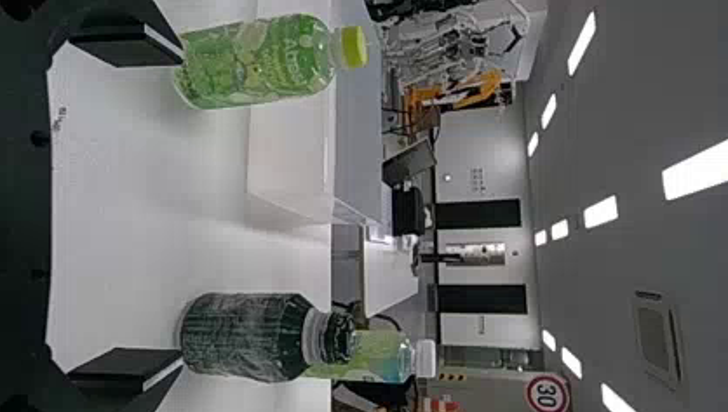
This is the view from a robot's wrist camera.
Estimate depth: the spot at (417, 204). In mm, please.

I'd say 1633 millimeters.

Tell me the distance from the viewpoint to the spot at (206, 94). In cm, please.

Roughly 30.7 centimeters from the viewpoint.

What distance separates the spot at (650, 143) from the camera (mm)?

Somewhere near 3579 millimeters.

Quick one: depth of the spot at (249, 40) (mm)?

It's roughly 282 millimeters from the lens.

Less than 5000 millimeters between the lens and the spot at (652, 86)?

Yep

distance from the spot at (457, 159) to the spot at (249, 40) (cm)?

~804.7 centimeters

